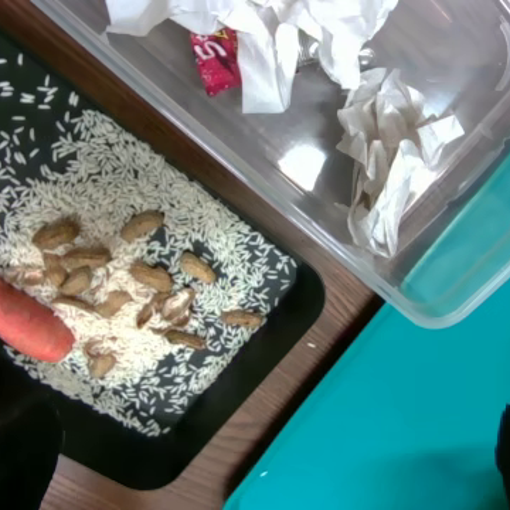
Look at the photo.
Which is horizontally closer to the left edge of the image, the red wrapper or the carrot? the carrot
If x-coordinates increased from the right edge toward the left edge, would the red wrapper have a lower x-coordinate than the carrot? yes
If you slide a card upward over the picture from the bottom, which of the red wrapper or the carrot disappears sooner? the carrot
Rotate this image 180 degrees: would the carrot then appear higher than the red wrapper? yes
